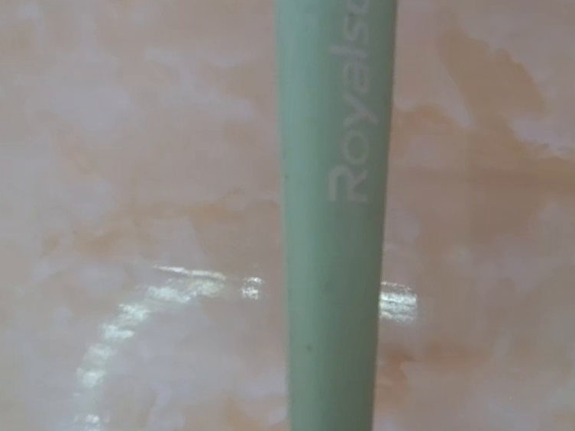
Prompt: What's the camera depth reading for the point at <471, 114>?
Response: 12.2 centimeters

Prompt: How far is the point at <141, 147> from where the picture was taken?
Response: 12.4 centimeters

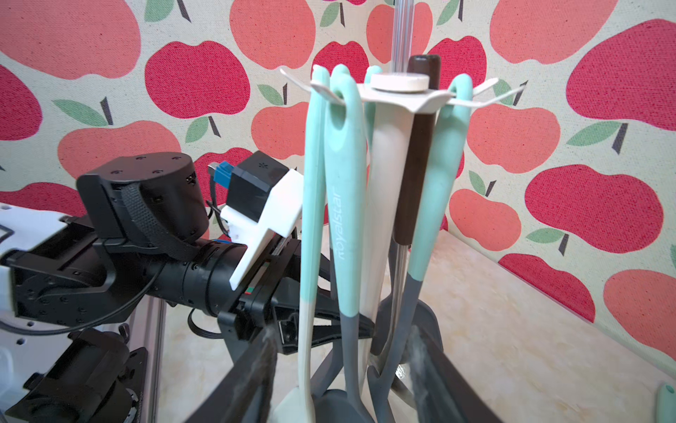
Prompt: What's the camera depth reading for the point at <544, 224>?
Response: 50.2 centimeters

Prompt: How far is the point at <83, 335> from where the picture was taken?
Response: 28.6 centimeters

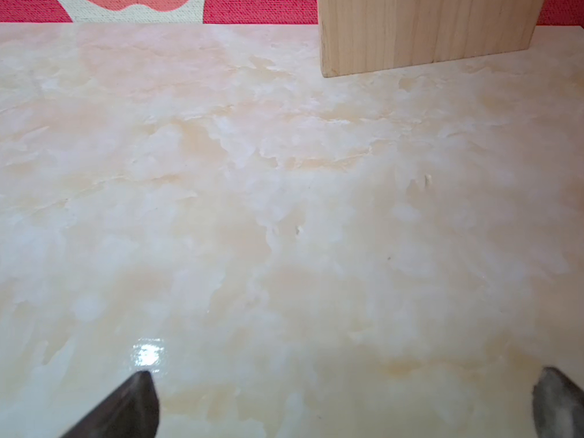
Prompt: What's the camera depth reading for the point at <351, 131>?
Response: 27.9 centimeters

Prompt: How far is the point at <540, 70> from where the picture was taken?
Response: 30.9 centimeters

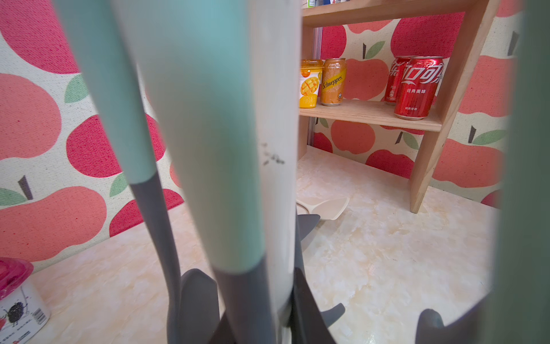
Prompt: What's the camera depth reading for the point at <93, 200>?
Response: 42.6 centimeters

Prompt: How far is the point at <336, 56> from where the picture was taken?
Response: 72.6 centimeters

